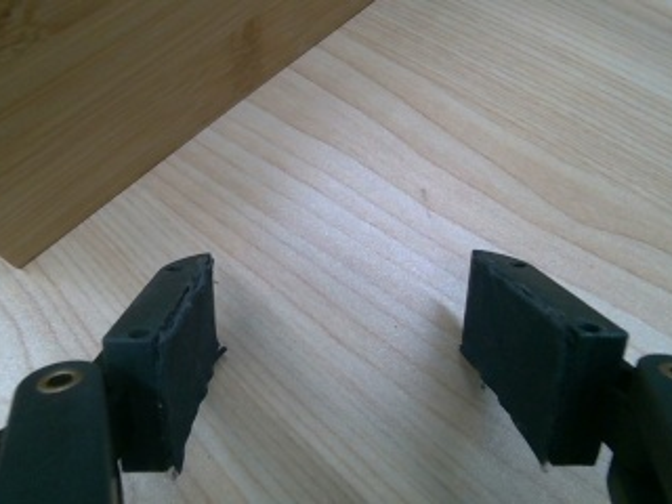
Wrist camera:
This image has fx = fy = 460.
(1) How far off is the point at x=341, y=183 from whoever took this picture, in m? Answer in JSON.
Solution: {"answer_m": 0.127}
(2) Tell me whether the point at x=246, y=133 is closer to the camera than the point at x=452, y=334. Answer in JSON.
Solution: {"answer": false}
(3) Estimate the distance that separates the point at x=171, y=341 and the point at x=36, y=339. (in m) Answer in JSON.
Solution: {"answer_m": 0.060}
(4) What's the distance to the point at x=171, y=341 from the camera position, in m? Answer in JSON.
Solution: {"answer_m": 0.064}
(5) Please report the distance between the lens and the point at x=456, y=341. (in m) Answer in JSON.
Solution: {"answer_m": 0.109}
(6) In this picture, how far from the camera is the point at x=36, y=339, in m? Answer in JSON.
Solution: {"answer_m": 0.102}
